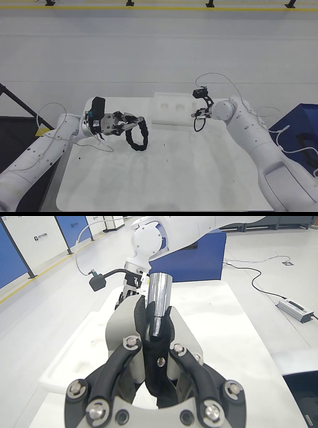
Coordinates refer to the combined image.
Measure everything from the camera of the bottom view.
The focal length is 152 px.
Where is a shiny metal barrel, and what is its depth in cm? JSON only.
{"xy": [159, 294], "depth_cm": 12.9}
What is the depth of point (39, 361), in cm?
126.2
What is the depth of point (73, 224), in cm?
421.8
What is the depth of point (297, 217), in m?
3.464
